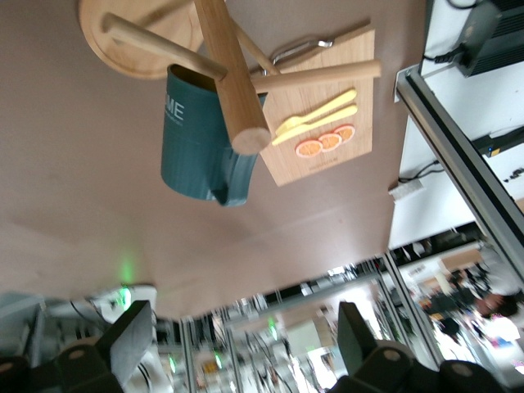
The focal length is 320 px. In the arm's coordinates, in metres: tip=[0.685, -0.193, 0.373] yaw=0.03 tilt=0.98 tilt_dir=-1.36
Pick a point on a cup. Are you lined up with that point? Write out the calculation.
Cup: at (192, 147)
Where the gripper would land if it went straight down: (201, 131)
Error right in the picture ≈ -0.009 m
Error up in the picture ≈ -0.013 m
Picture right, in the arm's axes = (cos(yaw), sin(yaw)) = (cos(0.03), sin(0.03)) = (1.000, 0.030)
Picture up, in the arm's axes = (-sin(yaw), cos(yaw)) = (-0.030, 1.000)
Move = error right × picture right + error up × picture up = -0.009 × (1.000, 0.030) + (-0.013) × (-0.030, 1.000) = (-0.009, -0.013) m
Target = tip + move = (0.685, -0.193) + (-0.009, -0.013) = (0.676, -0.206) m
Length of the move = √((-0.009)² + (-0.013)²) = 0.016 m
Lined up (within 0.02 m)? 0.016 < 0.02, so yes
